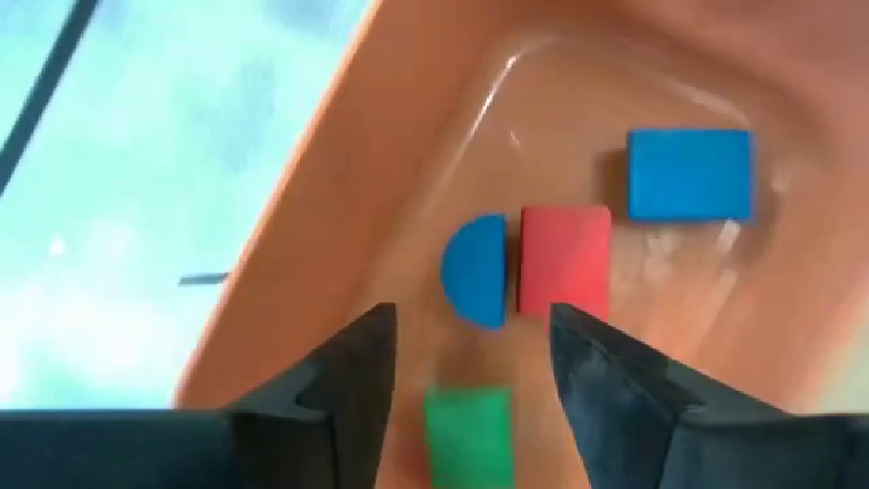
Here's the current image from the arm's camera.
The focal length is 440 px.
Of the left or right border of the picture, which does the red block at (565, 231) sit nearer to? Right
When adding a border on one side to centre the red block at (565, 231), which side gets the border, left or right? Right
